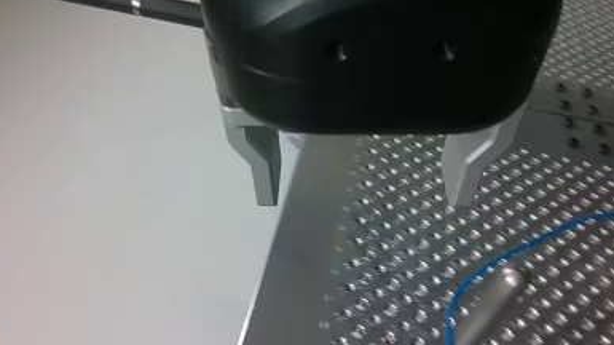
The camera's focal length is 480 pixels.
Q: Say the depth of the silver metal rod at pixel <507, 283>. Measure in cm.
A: Maybe 17.9 cm.
